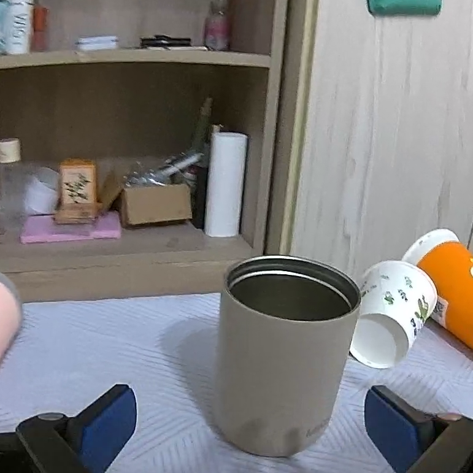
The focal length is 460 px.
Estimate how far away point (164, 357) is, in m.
0.340
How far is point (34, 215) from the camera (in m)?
0.769
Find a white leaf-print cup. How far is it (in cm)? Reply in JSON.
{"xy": [394, 321], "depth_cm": 33.0}
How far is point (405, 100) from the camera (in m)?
0.634
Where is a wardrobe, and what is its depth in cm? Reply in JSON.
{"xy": [455, 122], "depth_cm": 67.4}
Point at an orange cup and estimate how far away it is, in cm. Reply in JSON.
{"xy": [470, 291], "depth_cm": 37.8}
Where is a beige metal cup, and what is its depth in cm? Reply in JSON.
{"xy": [283, 358], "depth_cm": 22.2}
